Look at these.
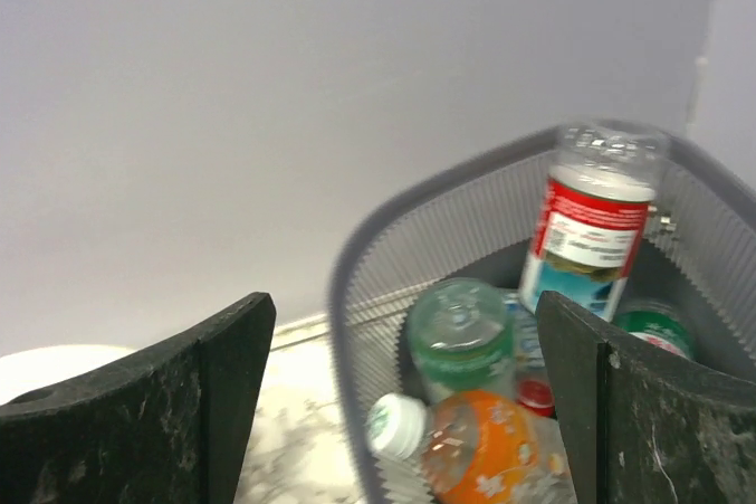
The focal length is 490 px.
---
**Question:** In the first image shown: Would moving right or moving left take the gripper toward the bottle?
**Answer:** right

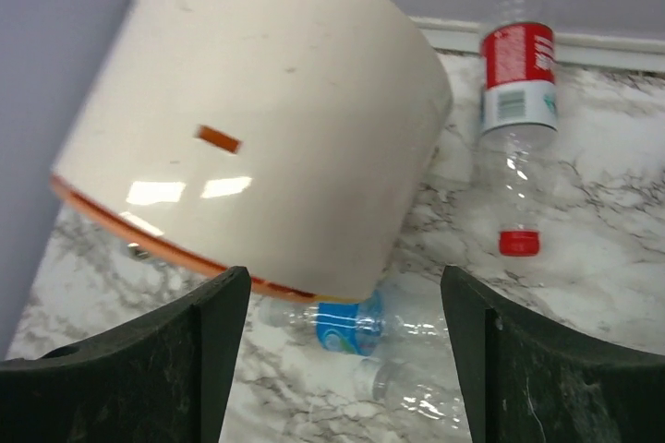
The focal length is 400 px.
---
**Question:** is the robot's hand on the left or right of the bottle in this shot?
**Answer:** left

